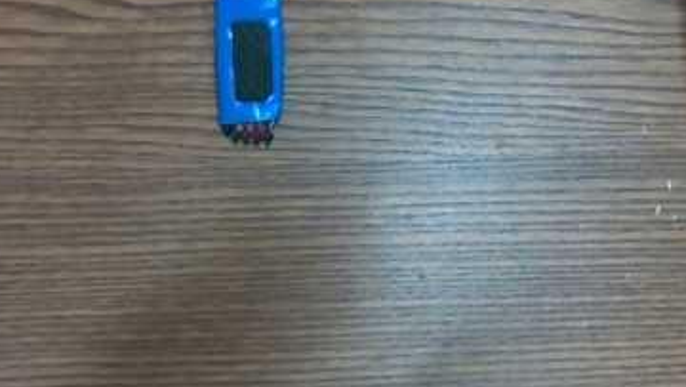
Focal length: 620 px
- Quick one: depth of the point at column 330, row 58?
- 8.9in.
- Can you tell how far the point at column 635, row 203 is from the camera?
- 8.7in.
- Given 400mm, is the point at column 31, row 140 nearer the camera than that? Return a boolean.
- True
